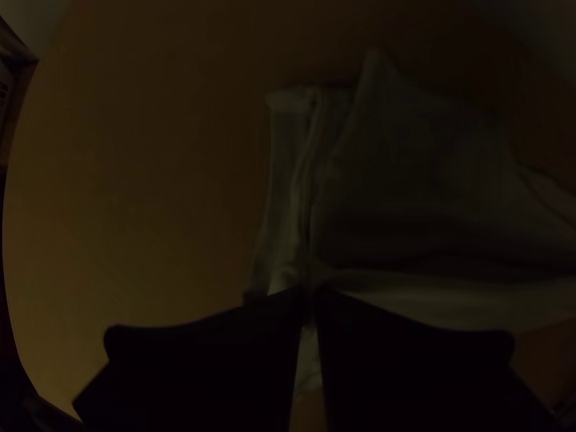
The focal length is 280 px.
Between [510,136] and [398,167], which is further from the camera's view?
[510,136]

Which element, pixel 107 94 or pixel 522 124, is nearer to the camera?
pixel 107 94

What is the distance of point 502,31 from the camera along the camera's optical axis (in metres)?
0.226

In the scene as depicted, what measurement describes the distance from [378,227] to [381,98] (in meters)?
0.094

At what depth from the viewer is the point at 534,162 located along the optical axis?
0.227m

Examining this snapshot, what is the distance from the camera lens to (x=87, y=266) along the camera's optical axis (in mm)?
187

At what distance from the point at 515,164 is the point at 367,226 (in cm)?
17.5

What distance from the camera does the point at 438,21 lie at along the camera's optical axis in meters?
0.213

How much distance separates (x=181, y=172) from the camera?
19.5 centimetres

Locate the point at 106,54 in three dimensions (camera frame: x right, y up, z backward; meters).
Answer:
(-0.176, 0.152, -0.186)

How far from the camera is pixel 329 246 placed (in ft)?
0.581

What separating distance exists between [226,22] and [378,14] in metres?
0.145

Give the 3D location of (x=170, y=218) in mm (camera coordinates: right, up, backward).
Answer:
(-88, -2, -194)

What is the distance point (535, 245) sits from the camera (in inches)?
7.57

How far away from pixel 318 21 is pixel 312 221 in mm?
181

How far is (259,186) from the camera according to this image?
20.0 centimetres

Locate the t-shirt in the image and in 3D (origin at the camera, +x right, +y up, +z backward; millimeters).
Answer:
(422, 169), at (98, 35, -184)

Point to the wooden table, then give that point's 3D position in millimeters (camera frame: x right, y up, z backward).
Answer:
(135,200), at (-118, 12, -192)
